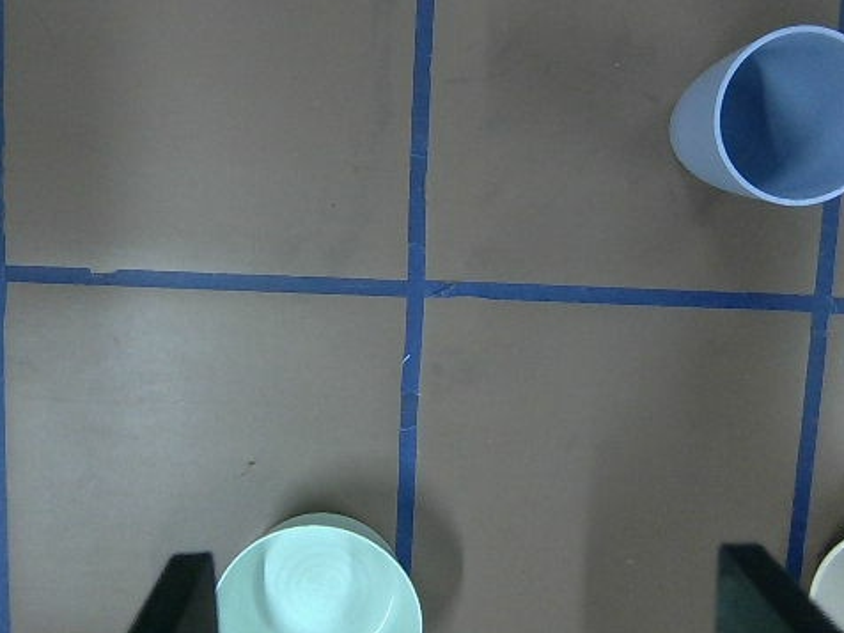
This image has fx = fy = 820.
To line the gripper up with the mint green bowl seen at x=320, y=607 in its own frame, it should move 6.2 centimeters left and 18.5 centimeters down.
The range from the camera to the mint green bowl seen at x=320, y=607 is 50.2 centimeters.
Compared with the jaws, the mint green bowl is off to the left.
